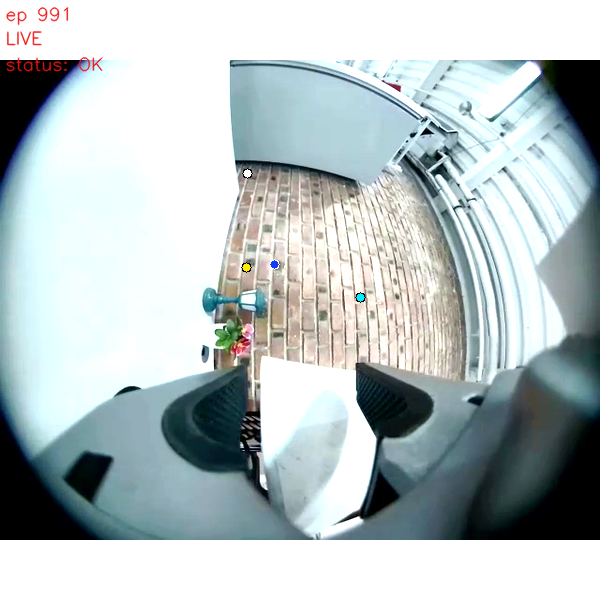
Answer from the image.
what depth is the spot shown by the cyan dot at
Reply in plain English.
The spot shown by the cyan dot has a depth from the camera of 593 mm.

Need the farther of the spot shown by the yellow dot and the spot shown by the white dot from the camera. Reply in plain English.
Of the spot shown by the yellow dot and the spot shown by the white dot, the more distant from the viewpoint is the spot shown by the white dot.

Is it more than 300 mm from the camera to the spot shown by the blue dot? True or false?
true

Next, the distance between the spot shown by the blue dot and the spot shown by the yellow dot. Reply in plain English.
The distance from the spot shown by the blue dot to the spot shown by the yellow dot is 109 mm.

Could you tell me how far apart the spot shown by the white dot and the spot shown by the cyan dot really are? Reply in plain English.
The estimated distance from the spot shown by the cyan dot to the spot shown by the white dot is 887 mm.

